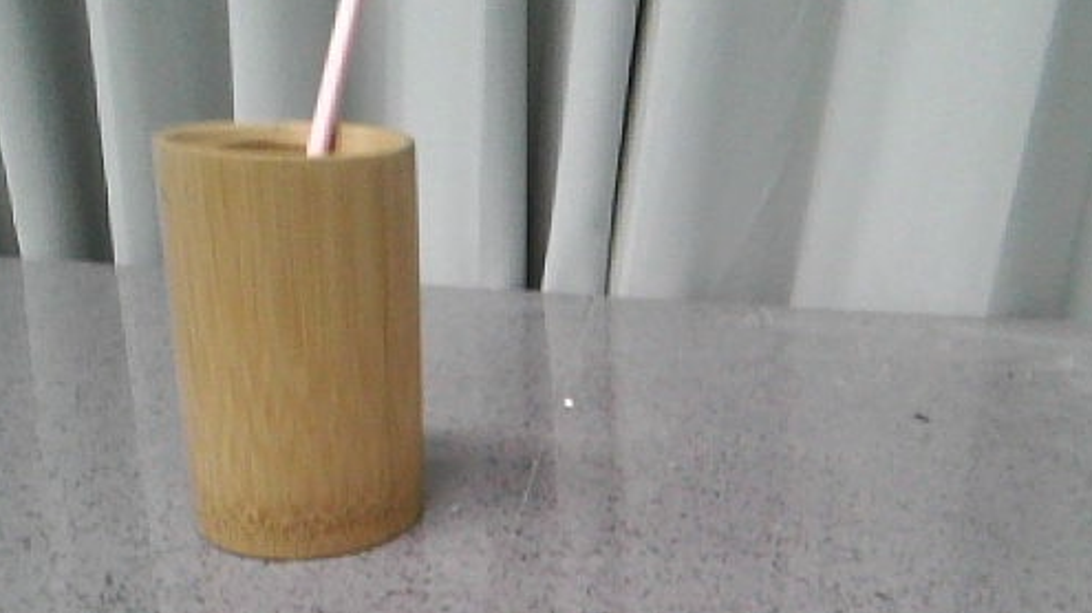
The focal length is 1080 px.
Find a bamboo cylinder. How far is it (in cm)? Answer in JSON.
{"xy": [290, 248], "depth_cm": 31.2}
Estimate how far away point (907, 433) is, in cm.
48.1
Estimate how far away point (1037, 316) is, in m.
0.697
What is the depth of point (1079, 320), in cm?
70.4
